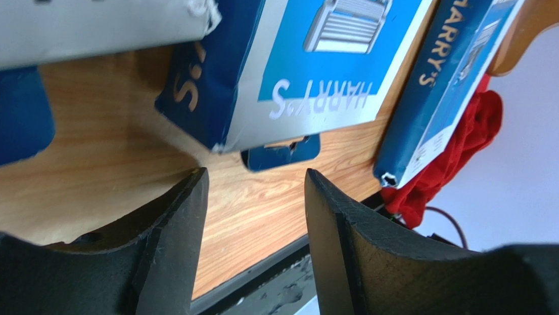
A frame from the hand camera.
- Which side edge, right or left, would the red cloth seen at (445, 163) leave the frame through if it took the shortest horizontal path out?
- right
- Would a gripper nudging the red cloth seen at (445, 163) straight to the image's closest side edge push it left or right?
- right
